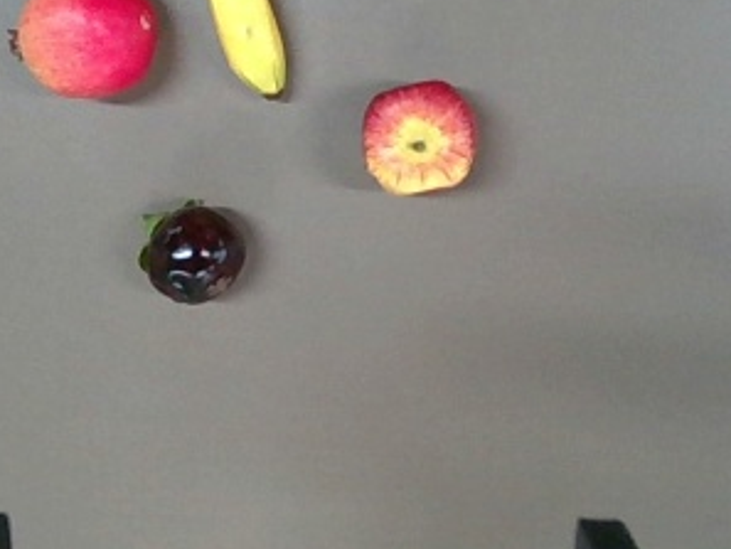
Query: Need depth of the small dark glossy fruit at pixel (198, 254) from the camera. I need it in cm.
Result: The camera is 57.1 centimetres from the small dark glossy fruit at pixel (198, 254).
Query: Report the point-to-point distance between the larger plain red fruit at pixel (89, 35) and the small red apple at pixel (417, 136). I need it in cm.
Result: Around 19.3 centimetres.
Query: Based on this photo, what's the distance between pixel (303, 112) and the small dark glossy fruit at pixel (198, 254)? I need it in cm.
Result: Somewhere around 11.3 centimetres.
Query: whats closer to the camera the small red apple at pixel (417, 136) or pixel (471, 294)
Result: The small red apple at pixel (417, 136) is closer to the camera.
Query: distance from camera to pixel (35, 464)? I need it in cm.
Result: Somewhere near 66.3 centimetres.
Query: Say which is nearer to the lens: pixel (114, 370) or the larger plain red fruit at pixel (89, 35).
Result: Going with the larger plain red fruit at pixel (89, 35).
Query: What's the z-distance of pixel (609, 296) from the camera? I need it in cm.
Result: Close to 61.4 centimetres.
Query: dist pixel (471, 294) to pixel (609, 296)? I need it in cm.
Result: Around 8.8 centimetres.
